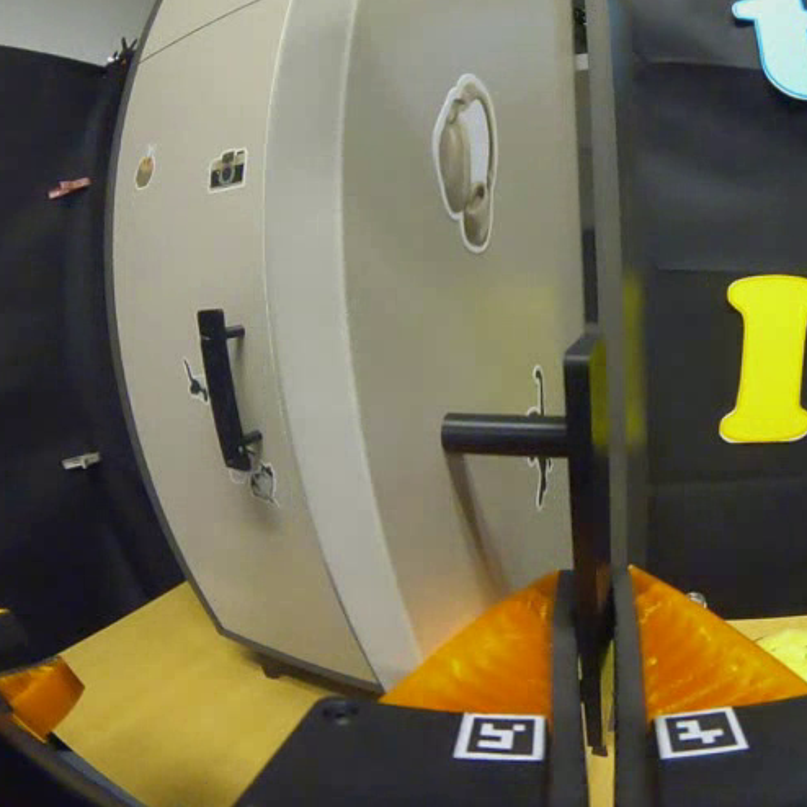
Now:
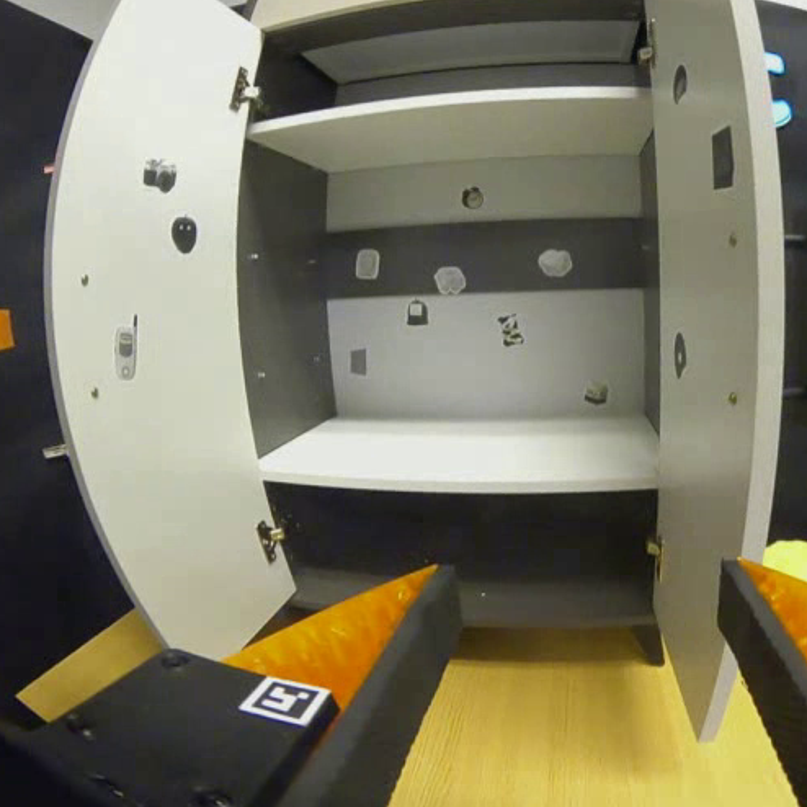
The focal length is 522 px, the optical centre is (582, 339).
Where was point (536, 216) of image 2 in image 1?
hidden
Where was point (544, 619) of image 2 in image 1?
hidden
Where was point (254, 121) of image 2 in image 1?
hidden
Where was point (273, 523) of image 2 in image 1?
hidden
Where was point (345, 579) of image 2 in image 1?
hidden
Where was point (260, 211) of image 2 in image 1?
hidden
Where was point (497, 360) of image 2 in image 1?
hidden
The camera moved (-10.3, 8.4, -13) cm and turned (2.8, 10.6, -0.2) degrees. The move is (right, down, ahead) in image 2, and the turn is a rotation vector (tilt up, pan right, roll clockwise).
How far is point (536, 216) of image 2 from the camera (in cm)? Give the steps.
Match in image 1: hidden, so can't triangulate
Depth by eye ≈ 73.1 cm
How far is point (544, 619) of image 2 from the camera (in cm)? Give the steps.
Match in image 1: hidden, so can't triangulate
Depth by eye ≈ 54.1 cm
